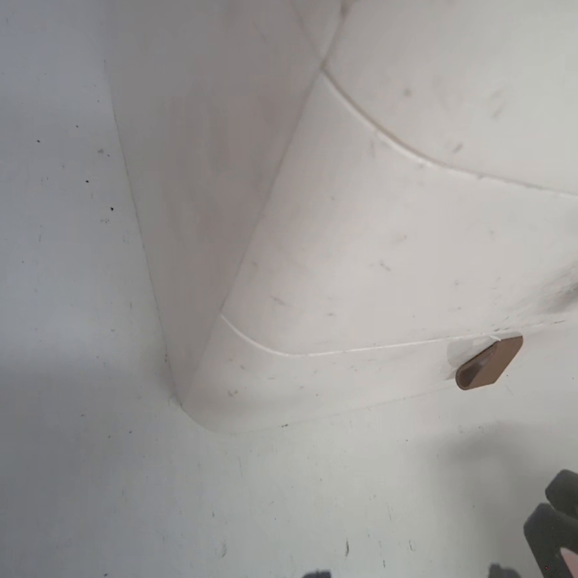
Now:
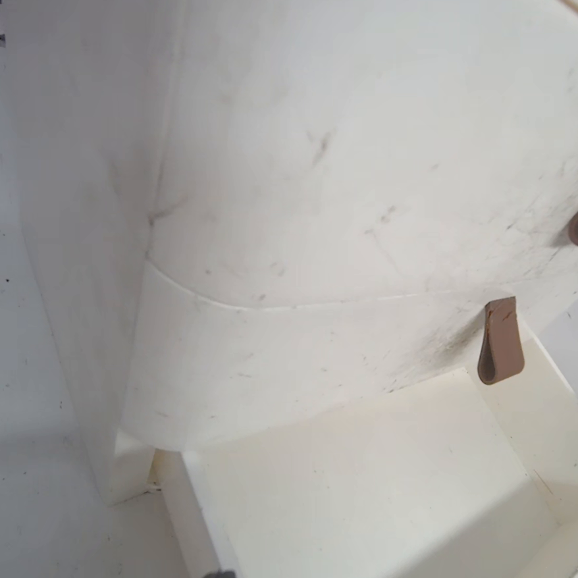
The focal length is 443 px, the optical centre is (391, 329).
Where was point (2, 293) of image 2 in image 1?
[104, 221]
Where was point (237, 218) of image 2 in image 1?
moved
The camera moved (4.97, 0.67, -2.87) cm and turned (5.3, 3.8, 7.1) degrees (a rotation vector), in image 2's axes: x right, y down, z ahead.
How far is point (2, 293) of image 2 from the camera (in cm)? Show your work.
Match in image 1: (104, 221)
Lens distortion: small, but non-square pixels can throw off triangulation
Estimated depth ~ 22.2 cm
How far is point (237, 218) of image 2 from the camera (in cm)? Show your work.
Match in image 1: it moved, so can't triangulate
Estimated depth ~ 8.7 cm
